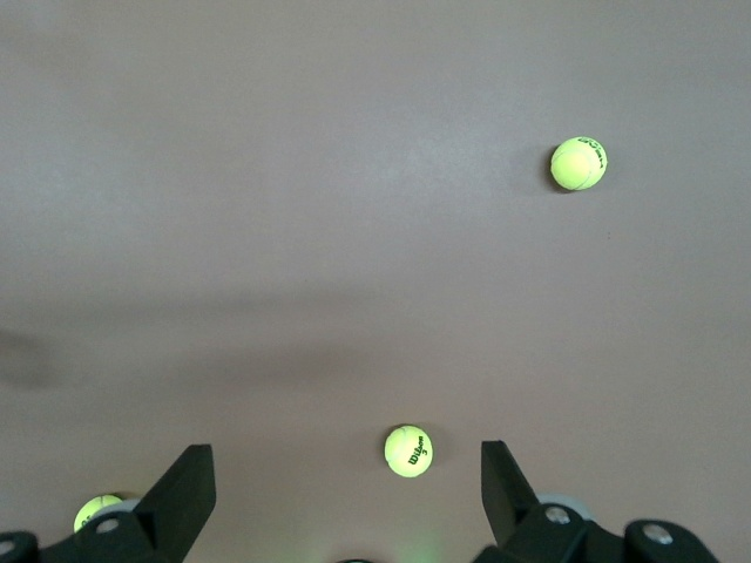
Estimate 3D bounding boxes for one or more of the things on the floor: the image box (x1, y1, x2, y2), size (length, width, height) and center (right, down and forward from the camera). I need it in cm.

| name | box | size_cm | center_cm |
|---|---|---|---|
| yellow tennis ball | [550, 136, 608, 190] | [6.2, 6.1, 6.2] | [25.8, -15.2, 58.9] |
| yellow tennis ball | [385, 426, 433, 477] | [6.5, 5.9, 6.4] | [4.6, 23.6, 64.7] |

